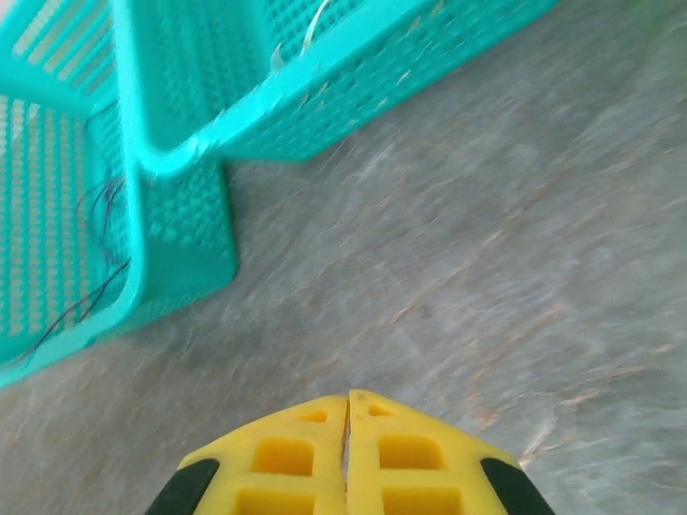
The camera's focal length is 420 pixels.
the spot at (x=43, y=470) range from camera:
45.0 cm
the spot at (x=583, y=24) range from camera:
21.6 cm
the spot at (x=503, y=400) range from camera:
21.2 cm
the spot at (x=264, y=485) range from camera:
5.8 cm
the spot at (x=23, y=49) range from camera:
42.4 cm
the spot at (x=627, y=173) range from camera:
19.6 cm
